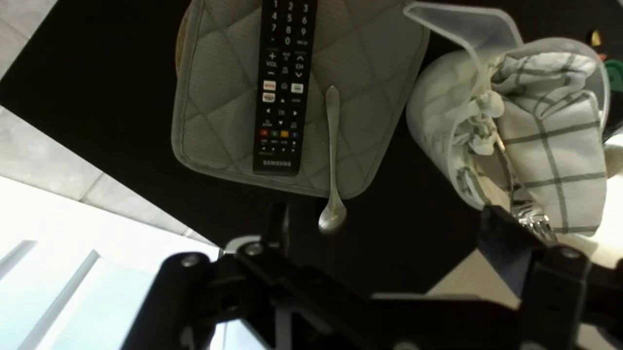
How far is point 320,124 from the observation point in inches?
13.60

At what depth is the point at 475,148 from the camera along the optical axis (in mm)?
262

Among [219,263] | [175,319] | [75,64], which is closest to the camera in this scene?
[175,319]

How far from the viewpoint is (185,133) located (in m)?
0.33

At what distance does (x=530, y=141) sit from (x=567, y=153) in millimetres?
27

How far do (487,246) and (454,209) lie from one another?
29.3 centimetres

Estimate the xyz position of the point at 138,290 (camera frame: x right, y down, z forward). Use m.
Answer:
(-0.449, 0.295, 0.918)

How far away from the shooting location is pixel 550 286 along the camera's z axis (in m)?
0.09

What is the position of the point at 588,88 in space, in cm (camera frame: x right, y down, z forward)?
(20.5, -6.5, 26.6)

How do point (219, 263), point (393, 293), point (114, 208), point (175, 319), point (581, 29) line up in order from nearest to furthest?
point (175, 319) < point (219, 263) < point (581, 29) < point (393, 293) < point (114, 208)

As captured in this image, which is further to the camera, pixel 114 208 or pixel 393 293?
pixel 114 208

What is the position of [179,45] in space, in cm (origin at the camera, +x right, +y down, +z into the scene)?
(-11.6, -11.4, 31.0)

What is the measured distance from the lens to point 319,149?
35.6cm

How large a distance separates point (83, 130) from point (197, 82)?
117 millimetres

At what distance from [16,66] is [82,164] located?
2.890ft

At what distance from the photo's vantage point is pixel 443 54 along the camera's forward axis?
0.35 meters

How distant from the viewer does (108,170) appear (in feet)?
1.13

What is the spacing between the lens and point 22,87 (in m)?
0.31

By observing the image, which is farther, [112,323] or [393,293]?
[112,323]

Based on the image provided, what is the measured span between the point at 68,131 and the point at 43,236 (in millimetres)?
800

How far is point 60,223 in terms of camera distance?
1003 millimetres

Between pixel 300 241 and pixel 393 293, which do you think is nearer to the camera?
pixel 300 241

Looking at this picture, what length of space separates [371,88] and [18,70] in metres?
0.31
